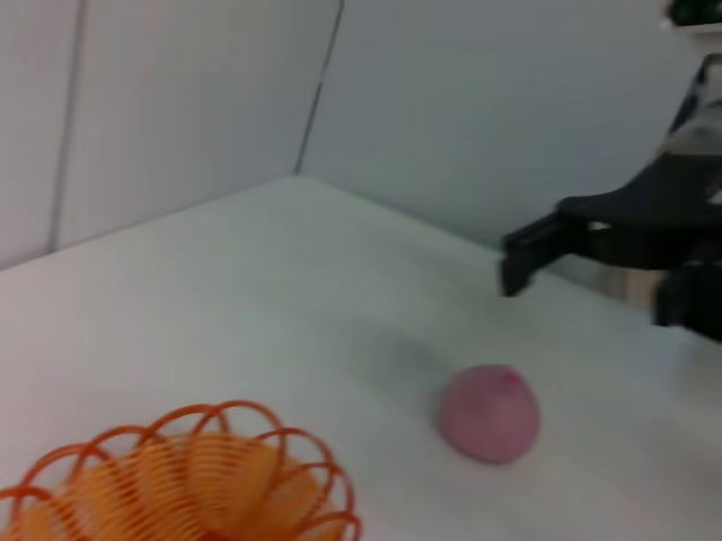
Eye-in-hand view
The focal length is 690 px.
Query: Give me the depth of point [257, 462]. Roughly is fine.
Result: Approximately 13 in.
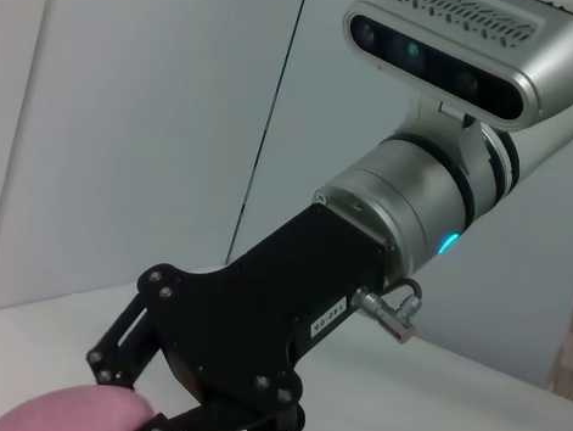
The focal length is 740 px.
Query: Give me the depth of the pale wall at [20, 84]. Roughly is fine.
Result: Approximately 20 in.
